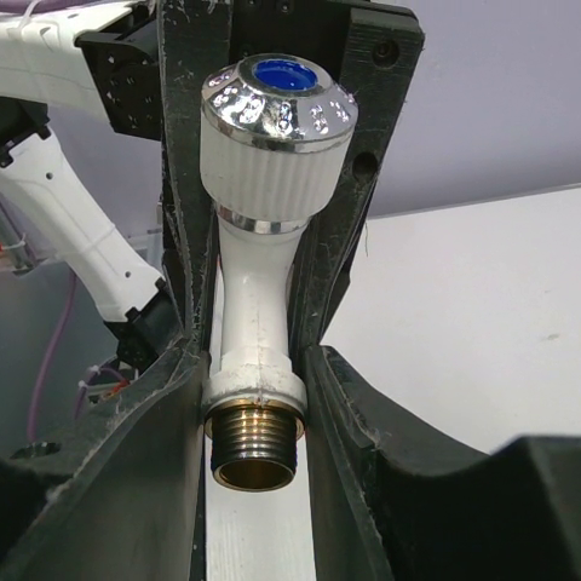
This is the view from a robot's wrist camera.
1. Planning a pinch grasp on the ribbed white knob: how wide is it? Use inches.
1.4 inches
